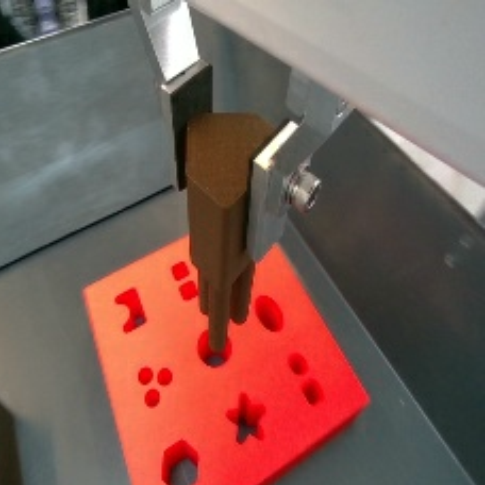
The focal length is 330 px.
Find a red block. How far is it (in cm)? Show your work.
Position in the image: (281, 386)
Edge pixels: (118, 426), (316, 309)
Span in pixels = √((316 - 118)² + (426 - 309)²) = 230 px
Real span ≈ 22.7 cm
Depth = focal length × real span / span in pixels = 330 × 22.7 / 230 = 32.6 cm
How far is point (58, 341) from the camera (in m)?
0.41
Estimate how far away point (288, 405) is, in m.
0.32
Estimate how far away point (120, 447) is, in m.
0.36
